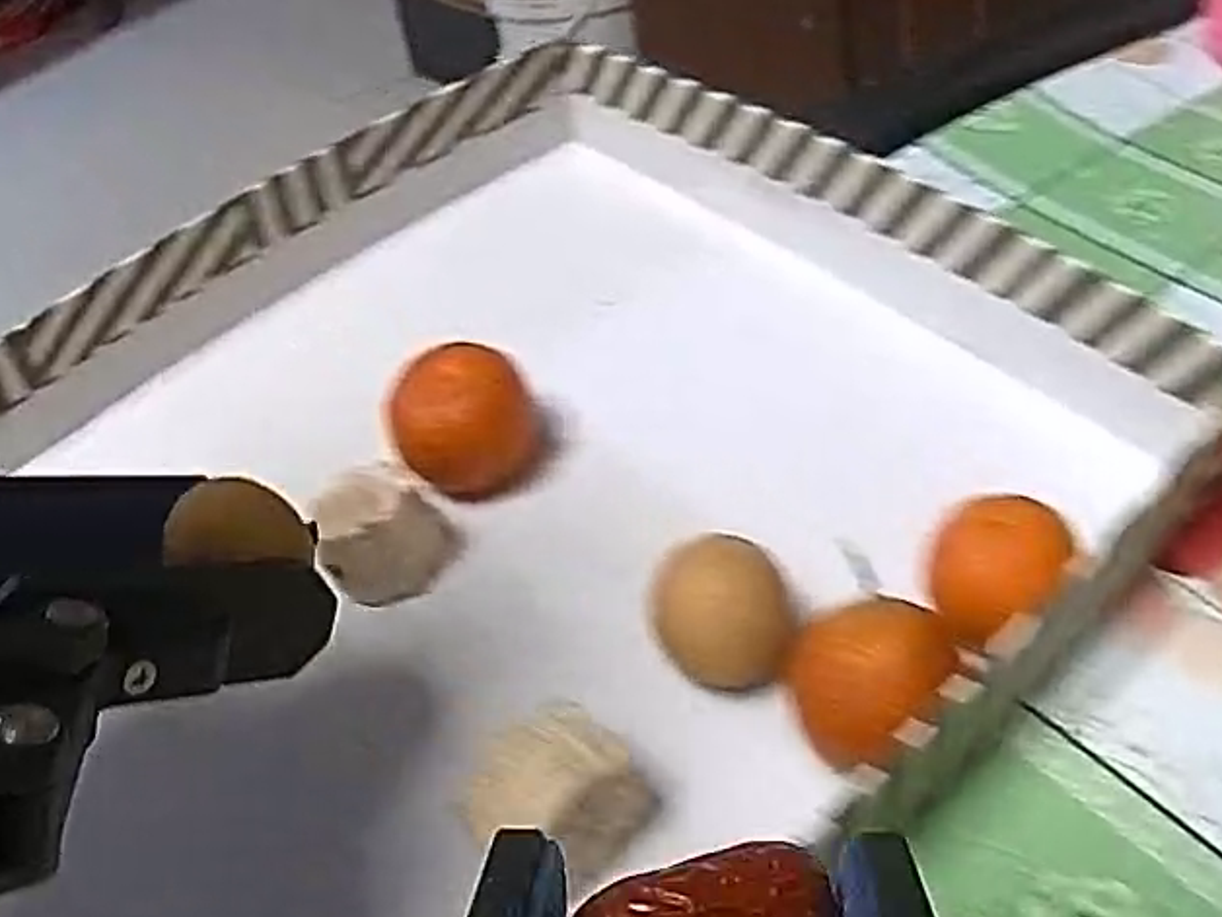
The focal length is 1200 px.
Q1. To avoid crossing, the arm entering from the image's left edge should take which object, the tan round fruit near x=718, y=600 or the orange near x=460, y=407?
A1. the orange

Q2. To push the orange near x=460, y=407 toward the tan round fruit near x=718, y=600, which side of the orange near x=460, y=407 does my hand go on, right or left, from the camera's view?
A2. left

